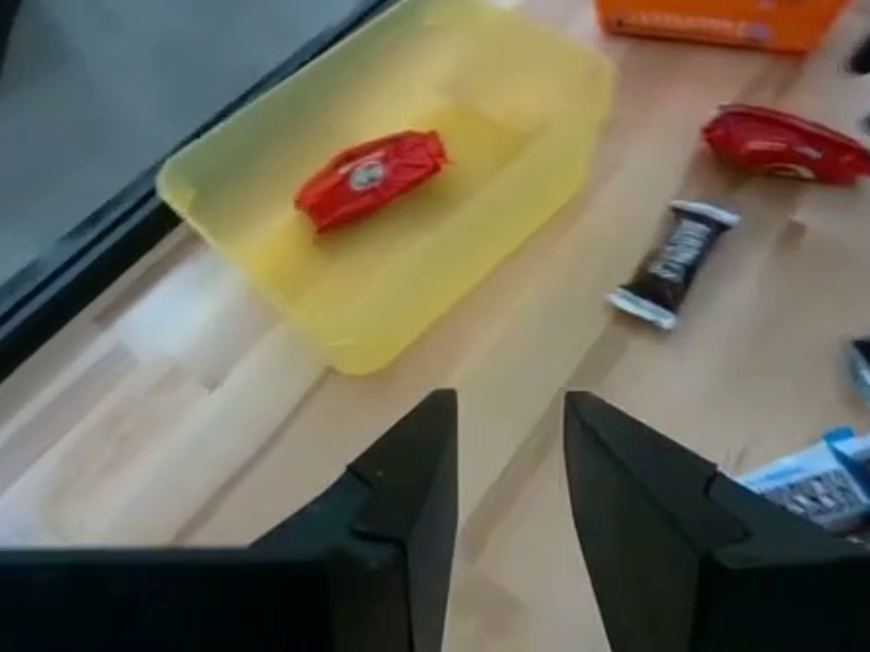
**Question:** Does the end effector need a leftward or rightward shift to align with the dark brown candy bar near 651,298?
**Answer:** Right.

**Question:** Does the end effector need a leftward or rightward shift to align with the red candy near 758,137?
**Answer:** Right.

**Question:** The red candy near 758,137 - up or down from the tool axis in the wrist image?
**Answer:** Up.

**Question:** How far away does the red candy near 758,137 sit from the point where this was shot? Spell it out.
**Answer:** Three hundred thirteen millimetres.

